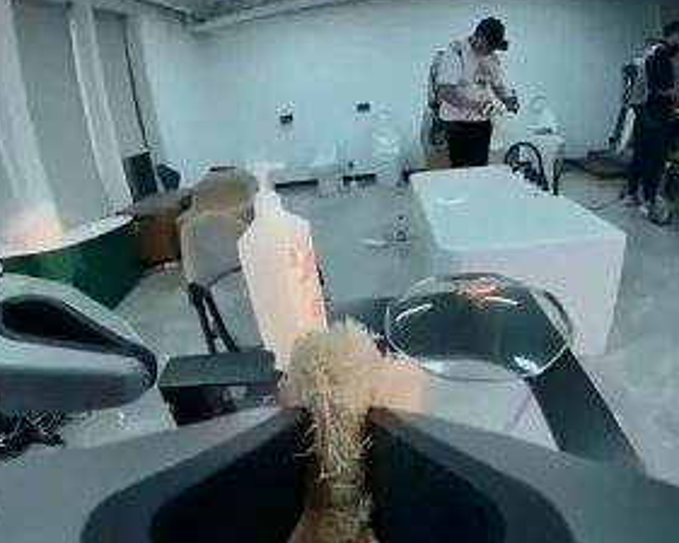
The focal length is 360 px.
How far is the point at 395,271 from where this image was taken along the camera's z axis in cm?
239.9

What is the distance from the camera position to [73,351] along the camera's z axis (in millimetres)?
145

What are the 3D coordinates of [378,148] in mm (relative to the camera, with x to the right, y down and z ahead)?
(496, -1563, 4421)

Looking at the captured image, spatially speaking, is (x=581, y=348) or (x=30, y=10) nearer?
(x=581, y=348)

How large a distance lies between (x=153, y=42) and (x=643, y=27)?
625.3 cm

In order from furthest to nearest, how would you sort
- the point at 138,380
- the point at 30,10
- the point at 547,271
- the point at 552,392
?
the point at 30,10 → the point at 547,271 → the point at 552,392 → the point at 138,380

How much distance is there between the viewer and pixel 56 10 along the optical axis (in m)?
2.316

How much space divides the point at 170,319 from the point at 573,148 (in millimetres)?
5144

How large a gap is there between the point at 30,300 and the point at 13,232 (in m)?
3.089

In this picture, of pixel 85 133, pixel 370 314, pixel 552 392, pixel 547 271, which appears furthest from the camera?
pixel 85 133

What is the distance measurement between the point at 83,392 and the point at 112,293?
2.715 meters

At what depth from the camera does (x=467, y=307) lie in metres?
0.618

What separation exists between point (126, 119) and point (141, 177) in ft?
2.202

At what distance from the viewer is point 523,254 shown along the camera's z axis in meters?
1.274

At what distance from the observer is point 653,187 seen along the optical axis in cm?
257.6

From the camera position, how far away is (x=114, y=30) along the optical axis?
10.014ft

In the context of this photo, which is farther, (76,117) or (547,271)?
(76,117)

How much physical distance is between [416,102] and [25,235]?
4464 millimetres

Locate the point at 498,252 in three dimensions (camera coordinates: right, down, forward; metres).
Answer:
(0.590, -0.064, 1.279)

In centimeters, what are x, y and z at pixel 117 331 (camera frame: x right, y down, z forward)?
(-11.4, 3.3, 17.1)

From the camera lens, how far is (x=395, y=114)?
4.455 meters

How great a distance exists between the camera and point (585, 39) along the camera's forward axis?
3.540 meters
